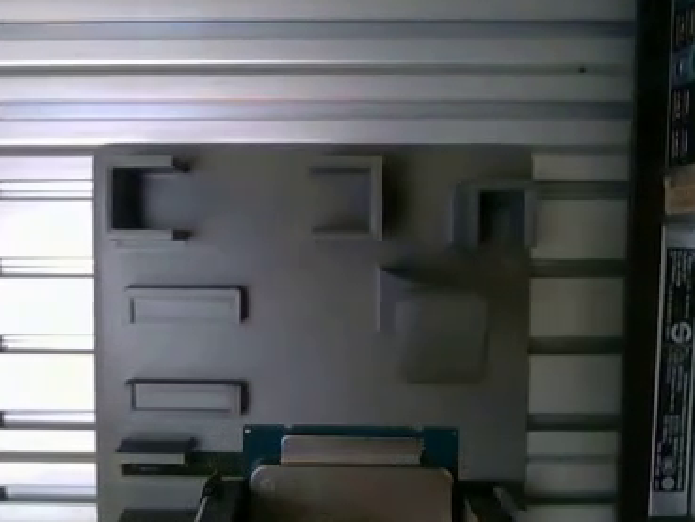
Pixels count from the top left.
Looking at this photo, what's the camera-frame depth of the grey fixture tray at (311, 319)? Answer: 37.1 cm.
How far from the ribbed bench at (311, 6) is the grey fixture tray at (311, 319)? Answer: Straight line: 15.5 cm.
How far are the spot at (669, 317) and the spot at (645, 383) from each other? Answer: Somewhere around 3.4 cm.
